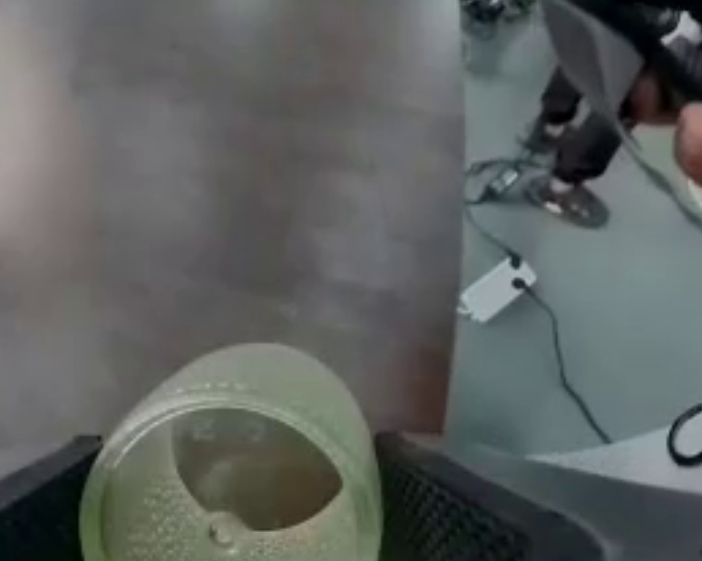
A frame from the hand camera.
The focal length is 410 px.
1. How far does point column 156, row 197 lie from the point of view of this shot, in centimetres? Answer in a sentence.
In this image, the depth of point column 156, row 197 is roughly 24.6 cm.
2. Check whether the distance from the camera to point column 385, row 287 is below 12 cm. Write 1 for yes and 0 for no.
0
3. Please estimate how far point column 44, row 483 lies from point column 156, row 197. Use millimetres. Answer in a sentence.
As the crow flies, point column 44, row 483 to point column 156, row 197 is 224 mm.
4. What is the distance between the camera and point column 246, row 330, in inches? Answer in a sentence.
The z-distance from the camera to point column 246, row 330 is 8.5 in.
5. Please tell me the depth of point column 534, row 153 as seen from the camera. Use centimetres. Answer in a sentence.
Point column 534, row 153 has a depth from the camera of 165.3 cm.
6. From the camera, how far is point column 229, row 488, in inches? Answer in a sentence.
Point column 229, row 488 lies at roughly 3.0 in from the camera.
